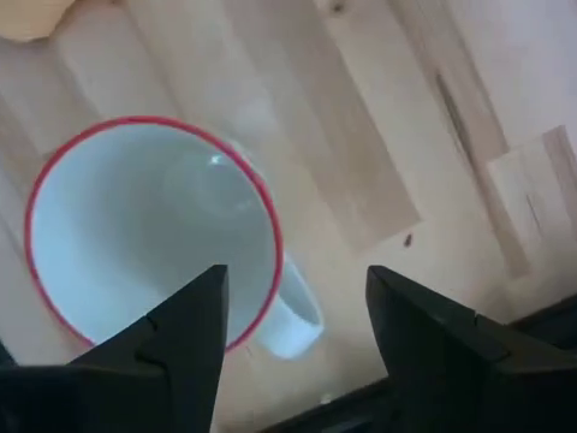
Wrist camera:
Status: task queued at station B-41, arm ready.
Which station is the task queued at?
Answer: The task is queued at station B-41.
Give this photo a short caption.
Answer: Red-rimmed white mug below a gripper
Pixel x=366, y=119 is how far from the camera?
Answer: ~21.3 centimetres.
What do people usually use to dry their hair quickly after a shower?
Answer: A hair dryer
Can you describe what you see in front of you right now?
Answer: I'm looking down at a white mug with a red rim, standing on a pale wooden surface. My two black gripper fingers show at the bottom of the view, and one of them overlaps the mug. Part of a tan or light orange object peeks in at the top left corner.
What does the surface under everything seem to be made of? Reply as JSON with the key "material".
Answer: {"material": "wood"}
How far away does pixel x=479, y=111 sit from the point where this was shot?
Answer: ~21.3 centimetres.
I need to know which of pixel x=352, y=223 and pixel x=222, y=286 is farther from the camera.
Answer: Pixel x=352, y=223.
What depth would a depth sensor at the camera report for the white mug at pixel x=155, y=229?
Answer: ~20.3 centimetres.
